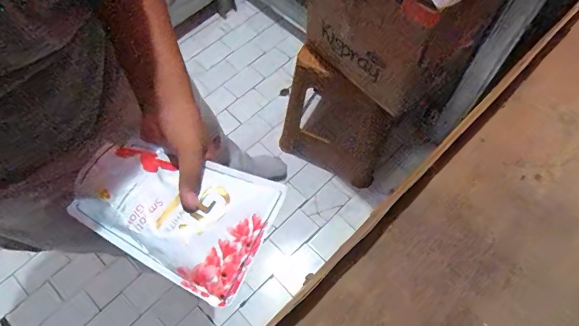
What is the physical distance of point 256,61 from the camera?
164.2cm

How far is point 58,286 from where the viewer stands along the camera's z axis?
3.994 ft

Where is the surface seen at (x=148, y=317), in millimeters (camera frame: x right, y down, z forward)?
(-419, 458, 1178)

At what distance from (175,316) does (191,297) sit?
2.69 inches

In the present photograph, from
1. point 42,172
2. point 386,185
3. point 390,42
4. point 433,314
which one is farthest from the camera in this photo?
point 386,185

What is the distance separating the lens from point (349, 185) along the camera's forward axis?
142.7 centimetres

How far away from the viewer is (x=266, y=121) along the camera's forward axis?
1.502 m

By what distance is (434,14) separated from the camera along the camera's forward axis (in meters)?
0.697

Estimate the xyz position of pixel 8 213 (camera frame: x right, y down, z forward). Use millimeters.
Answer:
(-374, 67, 529)

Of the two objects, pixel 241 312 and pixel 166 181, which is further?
pixel 241 312

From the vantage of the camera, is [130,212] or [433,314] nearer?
[130,212]

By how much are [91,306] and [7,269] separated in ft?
0.985

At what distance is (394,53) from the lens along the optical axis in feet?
2.743

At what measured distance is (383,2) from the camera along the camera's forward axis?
0.766 metres

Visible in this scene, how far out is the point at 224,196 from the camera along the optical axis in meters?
0.410

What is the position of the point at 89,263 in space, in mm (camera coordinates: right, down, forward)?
(-619, 312, 1230)

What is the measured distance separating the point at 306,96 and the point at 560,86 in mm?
656

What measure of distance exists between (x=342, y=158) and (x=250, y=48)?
2.046ft

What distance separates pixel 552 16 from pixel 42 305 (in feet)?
5.175

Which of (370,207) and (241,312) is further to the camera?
(370,207)

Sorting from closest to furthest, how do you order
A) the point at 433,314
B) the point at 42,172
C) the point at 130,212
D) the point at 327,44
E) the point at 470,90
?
the point at 130,212
the point at 433,314
the point at 42,172
the point at 327,44
the point at 470,90

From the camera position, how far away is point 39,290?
1.215m

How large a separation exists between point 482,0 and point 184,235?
1011 mm
